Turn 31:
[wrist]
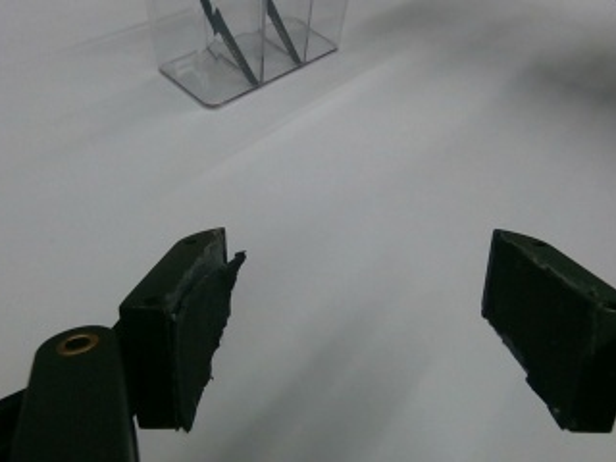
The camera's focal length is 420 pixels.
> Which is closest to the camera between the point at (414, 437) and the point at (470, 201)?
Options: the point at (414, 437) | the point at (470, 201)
the point at (414, 437)
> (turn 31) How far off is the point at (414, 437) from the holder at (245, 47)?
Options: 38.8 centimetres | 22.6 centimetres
22.6 centimetres
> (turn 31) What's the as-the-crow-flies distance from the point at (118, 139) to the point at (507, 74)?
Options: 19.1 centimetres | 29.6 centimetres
29.6 centimetres
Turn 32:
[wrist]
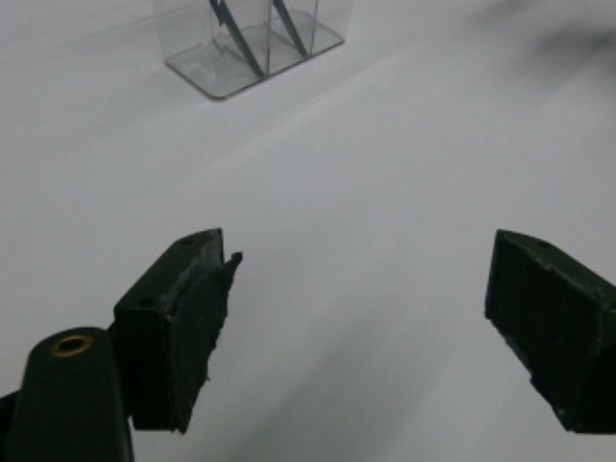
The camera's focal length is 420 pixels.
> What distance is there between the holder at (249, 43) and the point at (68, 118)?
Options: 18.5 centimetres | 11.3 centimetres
11.3 centimetres
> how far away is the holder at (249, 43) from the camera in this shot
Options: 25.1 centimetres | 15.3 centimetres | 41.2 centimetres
25.1 centimetres
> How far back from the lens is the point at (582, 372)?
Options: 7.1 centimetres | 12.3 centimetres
7.1 centimetres
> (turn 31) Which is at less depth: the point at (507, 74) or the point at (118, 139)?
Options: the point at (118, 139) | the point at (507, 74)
the point at (118, 139)
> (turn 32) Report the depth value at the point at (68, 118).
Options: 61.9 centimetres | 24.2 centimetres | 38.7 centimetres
24.2 centimetres
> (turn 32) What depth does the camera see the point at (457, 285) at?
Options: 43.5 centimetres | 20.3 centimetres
20.3 centimetres
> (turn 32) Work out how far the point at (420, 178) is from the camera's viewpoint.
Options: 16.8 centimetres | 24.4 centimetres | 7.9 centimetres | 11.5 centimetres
24.4 centimetres
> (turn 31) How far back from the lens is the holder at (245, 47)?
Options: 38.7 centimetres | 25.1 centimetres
25.1 centimetres
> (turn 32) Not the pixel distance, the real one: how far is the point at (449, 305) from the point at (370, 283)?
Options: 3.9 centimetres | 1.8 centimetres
3.9 centimetres
